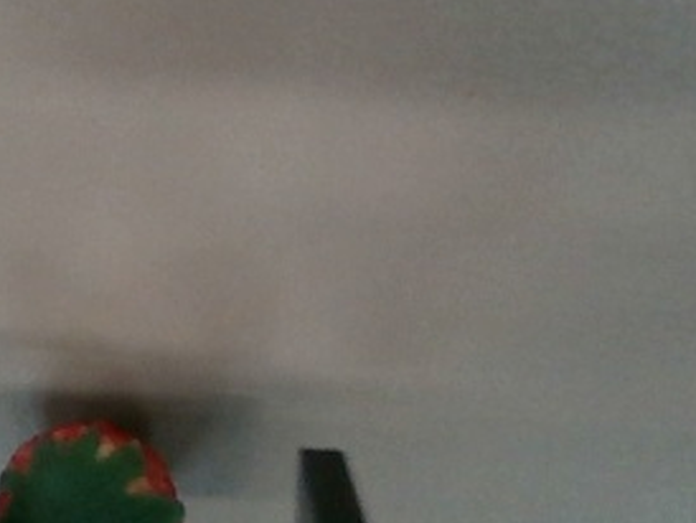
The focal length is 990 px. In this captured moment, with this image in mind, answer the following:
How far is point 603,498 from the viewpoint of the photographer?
0.617 feet

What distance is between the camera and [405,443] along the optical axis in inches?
7.02

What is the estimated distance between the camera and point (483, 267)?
0.532 feet

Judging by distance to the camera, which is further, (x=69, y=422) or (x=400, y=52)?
(x=69, y=422)

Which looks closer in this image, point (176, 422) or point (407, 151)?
point (407, 151)

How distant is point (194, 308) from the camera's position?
161 mm

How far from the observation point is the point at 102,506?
15.4 cm

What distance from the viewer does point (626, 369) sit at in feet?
0.571

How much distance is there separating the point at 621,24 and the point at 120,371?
0.096m

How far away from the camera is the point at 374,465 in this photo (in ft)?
0.591

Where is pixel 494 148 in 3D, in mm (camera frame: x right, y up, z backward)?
(22, 17, -152)

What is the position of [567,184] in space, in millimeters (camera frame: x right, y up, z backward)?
(33, 12, -156)

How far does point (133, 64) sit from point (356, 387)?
0.221 feet

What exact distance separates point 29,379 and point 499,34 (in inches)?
3.74

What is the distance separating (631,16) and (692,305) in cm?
5.1

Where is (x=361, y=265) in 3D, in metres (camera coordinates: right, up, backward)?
(0.002, 0.000, -0.160)

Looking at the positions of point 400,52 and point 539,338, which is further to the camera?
point 539,338

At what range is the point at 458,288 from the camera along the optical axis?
0.163 m

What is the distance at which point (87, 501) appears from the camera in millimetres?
153

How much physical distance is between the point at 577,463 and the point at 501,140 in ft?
0.210

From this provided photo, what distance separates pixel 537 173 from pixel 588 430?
50mm
